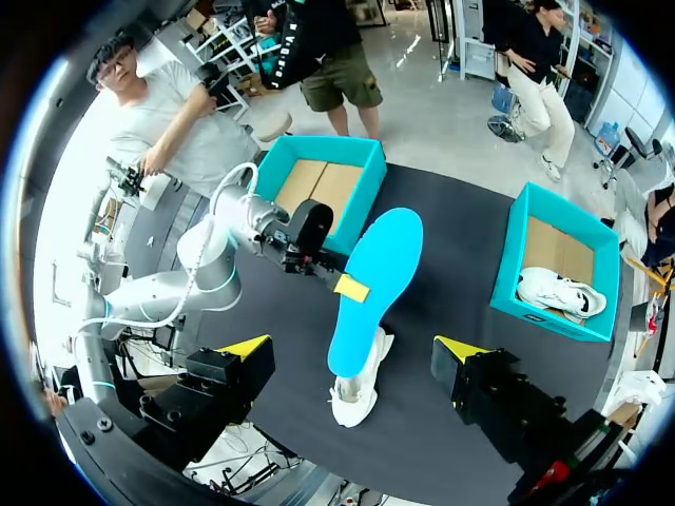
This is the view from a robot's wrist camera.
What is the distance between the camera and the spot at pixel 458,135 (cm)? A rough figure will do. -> About 152cm.
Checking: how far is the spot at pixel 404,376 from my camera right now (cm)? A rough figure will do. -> About 49cm.
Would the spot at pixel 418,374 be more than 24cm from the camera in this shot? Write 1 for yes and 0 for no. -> 1
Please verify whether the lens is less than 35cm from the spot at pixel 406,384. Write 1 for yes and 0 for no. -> 0
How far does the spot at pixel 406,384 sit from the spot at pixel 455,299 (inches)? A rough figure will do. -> About 10in.
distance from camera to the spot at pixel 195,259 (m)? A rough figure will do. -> About 0.28m.
